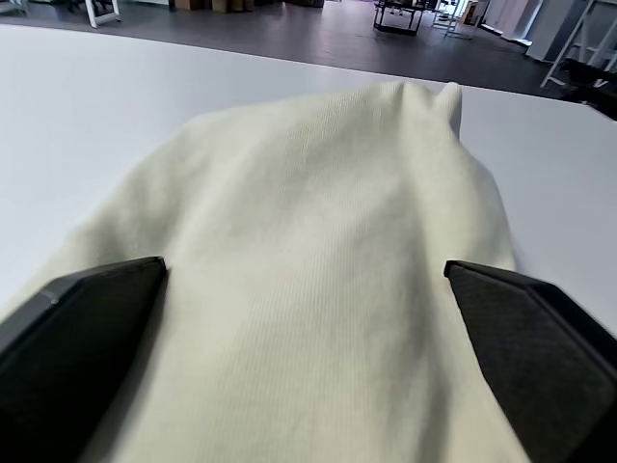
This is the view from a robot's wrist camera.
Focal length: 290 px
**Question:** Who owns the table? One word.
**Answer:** Unknown

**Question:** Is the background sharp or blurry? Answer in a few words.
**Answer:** Somewhat blurry

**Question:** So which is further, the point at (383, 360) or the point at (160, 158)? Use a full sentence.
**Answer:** Measured from the camera, the farther of the point at (383, 360) and the point at (160, 158) is the point at (160, 158).

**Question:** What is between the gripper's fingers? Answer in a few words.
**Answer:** Cream-colored fabric

